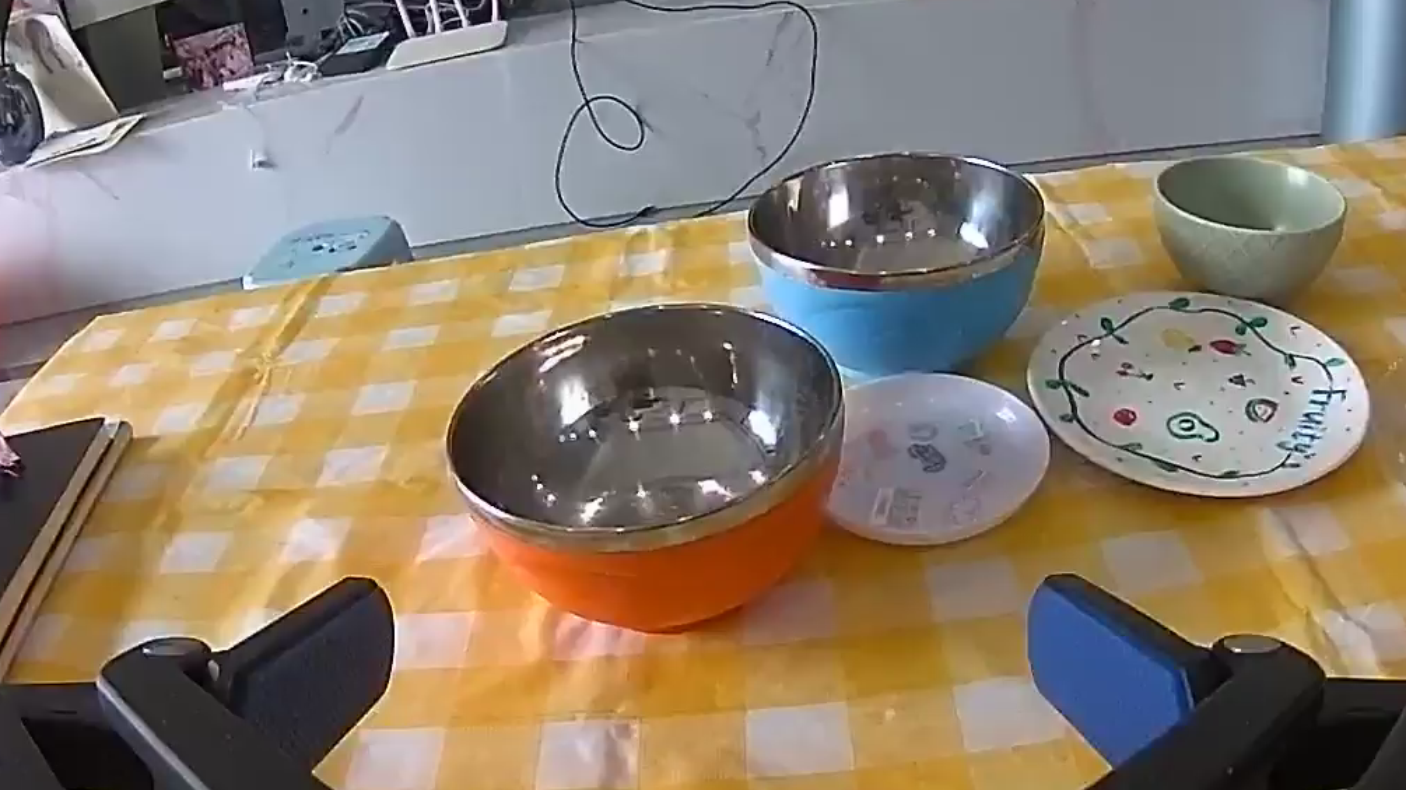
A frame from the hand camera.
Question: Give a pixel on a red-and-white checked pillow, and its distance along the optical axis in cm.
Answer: No red-and-white checked pillow in view

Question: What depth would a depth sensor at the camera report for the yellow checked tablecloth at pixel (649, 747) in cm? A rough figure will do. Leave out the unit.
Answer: 29

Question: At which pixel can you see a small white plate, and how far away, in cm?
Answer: (935, 459), 39 cm

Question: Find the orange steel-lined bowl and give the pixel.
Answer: (642, 462)

